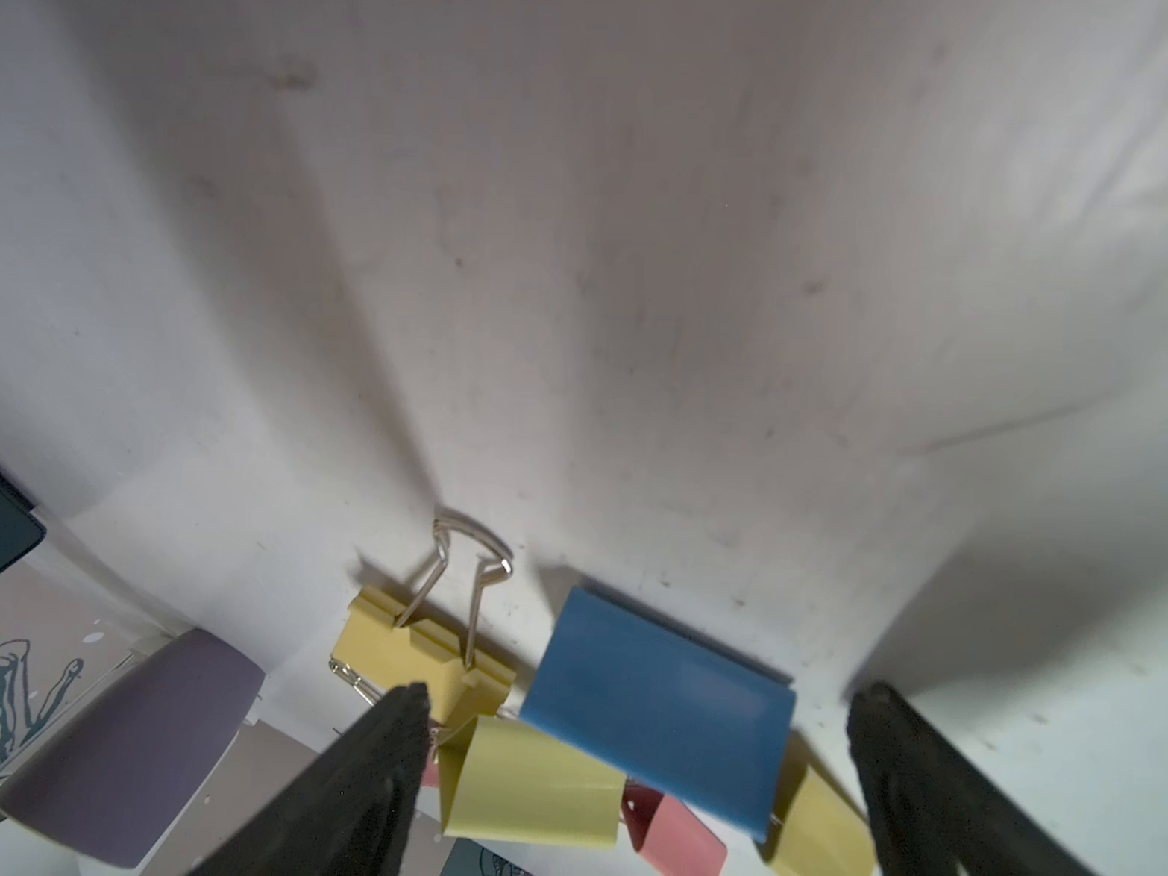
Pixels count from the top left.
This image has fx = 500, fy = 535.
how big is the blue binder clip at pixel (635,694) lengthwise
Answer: 2.0 in
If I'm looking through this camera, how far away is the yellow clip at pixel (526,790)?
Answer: 5.4 in
